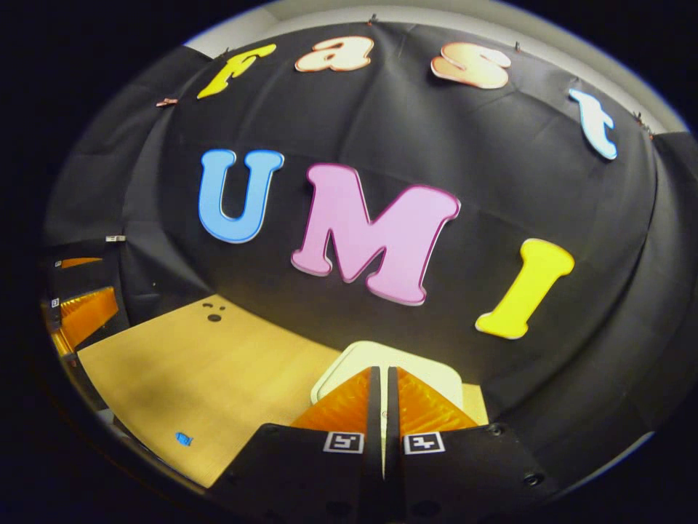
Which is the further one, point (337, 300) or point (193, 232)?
point (193, 232)

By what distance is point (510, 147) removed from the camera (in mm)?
347

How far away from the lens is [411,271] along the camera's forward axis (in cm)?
50.0

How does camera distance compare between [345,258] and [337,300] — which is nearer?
[345,258]

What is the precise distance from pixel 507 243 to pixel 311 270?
470mm

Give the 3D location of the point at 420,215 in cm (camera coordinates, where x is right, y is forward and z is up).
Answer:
(14.5, 45.3, 10.9)

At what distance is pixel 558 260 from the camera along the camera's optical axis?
365mm

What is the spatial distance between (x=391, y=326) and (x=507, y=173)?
0.51 m

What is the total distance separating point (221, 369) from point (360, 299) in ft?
1.53

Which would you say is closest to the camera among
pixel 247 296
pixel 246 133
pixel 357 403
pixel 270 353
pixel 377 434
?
pixel 377 434

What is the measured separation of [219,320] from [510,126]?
108.2cm

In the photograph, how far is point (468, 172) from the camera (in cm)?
39.7

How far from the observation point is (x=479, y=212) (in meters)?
0.41

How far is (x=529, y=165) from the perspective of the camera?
342 millimetres

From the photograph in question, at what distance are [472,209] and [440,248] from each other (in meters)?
0.12

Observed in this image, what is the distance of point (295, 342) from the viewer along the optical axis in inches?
28.84

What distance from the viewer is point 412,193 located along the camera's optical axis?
445 mm

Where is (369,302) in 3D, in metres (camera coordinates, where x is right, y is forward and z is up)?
(0.051, 0.573, -0.115)

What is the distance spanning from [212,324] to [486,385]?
970 millimetres

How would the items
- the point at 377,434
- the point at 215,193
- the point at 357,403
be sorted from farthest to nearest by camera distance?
1. the point at 215,193
2. the point at 357,403
3. the point at 377,434

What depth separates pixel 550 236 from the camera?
36.5 cm

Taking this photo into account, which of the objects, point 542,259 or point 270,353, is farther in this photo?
point 270,353

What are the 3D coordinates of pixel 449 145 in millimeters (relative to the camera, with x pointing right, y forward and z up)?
(198, 394, 281)
